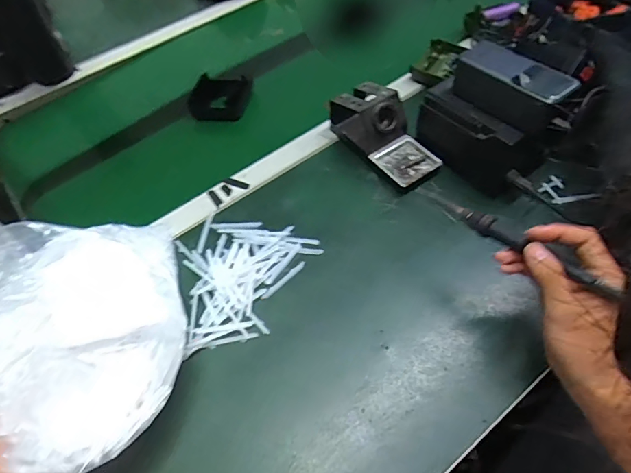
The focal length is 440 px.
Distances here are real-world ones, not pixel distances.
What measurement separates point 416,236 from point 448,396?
19.4 cm

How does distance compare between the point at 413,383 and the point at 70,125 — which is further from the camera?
the point at 70,125

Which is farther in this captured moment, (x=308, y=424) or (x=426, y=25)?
(x=426, y=25)

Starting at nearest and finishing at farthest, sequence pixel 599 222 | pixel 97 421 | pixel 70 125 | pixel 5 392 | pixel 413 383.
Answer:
pixel 5 392
pixel 97 421
pixel 413 383
pixel 599 222
pixel 70 125

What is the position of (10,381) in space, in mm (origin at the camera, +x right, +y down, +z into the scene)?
(-209, 99, 299)

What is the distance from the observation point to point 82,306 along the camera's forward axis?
0.375 meters

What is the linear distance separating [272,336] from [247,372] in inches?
1.79

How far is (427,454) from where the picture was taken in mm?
395

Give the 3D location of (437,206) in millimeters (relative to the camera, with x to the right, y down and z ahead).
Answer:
(155, -38, 555)

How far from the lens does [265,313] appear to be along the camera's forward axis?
483mm

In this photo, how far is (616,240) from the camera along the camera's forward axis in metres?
0.601

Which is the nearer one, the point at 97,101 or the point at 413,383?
the point at 413,383

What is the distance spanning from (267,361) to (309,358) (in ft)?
0.143

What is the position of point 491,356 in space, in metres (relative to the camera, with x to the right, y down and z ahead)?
(0.180, 0.123, 0.446)

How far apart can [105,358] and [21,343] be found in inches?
2.42

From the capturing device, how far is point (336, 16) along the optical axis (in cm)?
124.7

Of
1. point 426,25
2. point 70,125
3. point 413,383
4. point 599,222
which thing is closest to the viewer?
point 413,383

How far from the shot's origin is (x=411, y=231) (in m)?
0.543

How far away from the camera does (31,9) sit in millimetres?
722

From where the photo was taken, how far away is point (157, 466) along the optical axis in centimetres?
40.7

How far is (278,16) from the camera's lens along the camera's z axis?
3.430ft

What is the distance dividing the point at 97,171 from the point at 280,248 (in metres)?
0.411

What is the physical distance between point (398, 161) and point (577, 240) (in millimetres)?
269
